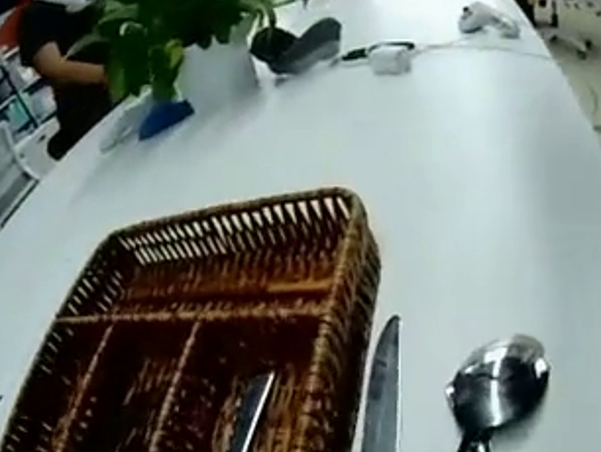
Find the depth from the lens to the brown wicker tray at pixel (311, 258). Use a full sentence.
Looking through the camera, the brown wicker tray at pixel (311, 258) is about 302 mm away.
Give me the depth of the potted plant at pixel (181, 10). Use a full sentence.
The potted plant at pixel (181, 10) appears at a camera distance of 536 mm.
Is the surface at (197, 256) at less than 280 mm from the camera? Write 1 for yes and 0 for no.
0
